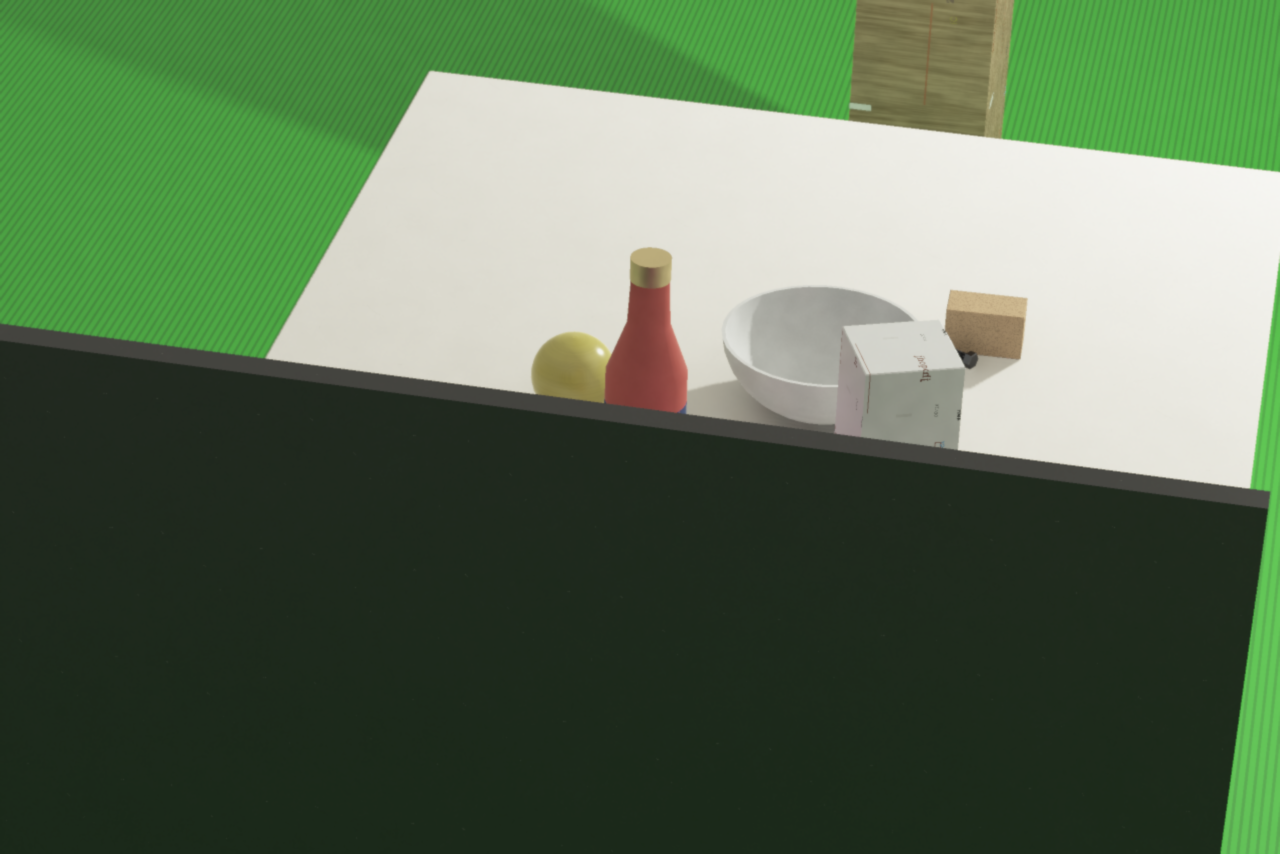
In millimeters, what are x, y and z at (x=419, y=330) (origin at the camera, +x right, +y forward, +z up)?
(-177, 3123, 78)

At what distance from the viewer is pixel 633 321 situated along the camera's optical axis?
9.103 ft

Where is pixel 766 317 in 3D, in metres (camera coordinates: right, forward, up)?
(0.100, 3.078, 0.087)

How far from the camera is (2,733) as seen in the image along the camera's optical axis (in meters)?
2.545

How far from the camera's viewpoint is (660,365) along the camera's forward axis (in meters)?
2.781

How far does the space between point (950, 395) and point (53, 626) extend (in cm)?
64.3

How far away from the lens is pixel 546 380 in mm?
2980

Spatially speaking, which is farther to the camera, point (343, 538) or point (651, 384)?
point (651, 384)

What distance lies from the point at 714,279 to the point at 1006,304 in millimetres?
254

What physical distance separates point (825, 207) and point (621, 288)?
0.232 metres

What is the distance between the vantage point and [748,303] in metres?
3.062

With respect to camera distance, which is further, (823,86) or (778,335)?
(823,86)

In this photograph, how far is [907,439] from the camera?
2.707 m

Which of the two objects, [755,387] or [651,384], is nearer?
[651,384]

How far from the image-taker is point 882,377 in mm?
2676

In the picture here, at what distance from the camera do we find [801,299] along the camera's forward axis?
3087 millimetres

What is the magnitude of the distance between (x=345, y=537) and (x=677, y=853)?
0.983 feet
